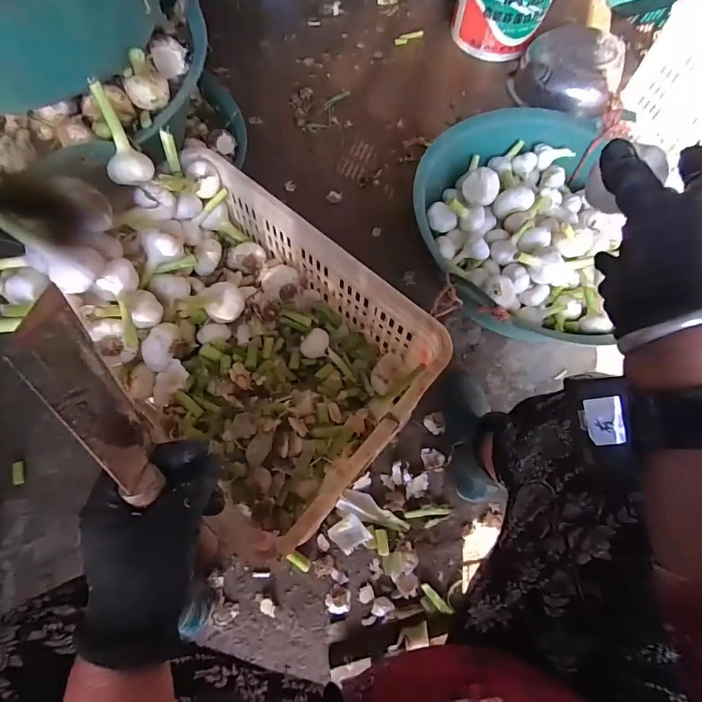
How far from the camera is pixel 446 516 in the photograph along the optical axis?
2.374 ft

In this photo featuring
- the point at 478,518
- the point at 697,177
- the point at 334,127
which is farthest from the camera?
the point at 334,127

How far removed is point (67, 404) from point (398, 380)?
19.43 inches

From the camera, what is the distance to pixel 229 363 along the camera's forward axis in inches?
24.81

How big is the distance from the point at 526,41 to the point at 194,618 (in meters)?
1.65

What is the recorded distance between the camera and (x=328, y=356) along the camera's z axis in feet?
2.25

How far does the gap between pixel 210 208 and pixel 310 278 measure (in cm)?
20.1

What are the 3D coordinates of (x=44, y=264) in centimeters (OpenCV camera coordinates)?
(-36.2, -10.2, 49.0)

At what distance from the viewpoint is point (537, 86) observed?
1161 millimetres

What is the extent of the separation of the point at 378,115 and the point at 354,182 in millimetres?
248

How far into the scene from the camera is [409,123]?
1.13 meters

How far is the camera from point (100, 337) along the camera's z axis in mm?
537

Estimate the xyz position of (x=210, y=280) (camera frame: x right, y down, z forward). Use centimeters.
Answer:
(-24.2, -12.1, 71.2)

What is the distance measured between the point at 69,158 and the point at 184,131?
285 millimetres

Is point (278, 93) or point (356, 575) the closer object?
point (356, 575)

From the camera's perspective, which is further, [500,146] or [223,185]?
[500,146]

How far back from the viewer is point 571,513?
14.23 inches

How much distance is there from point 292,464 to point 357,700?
11.47 inches

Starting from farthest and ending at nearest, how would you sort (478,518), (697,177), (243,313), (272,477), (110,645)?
(478,518) → (243,313) → (272,477) → (697,177) → (110,645)

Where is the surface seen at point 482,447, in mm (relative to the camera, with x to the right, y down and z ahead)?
(195, 143, 616)

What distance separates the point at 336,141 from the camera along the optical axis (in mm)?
1093

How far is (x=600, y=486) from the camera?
0.35 m
